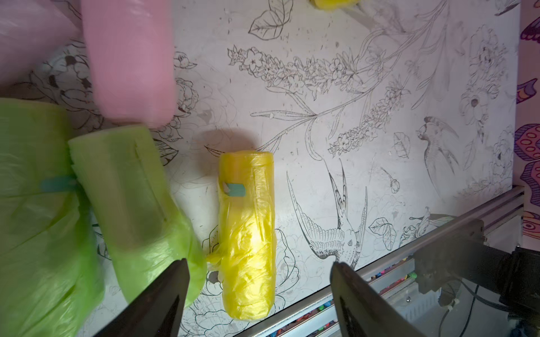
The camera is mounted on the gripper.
1. In the photo, does the yellow roll located at (242, 257) lie right or left of the green roll located at (147, 229)?
Right.
2. Pretend the robot grabs the teal sticker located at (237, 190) and brings it to the green roll located at (147, 229). Does the gripper carry it left or right in the frame?
Left.
3. Moving the teal sticker toward the pink roll located at (126, 27): is that a move to the left or to the right in this view?
Left.
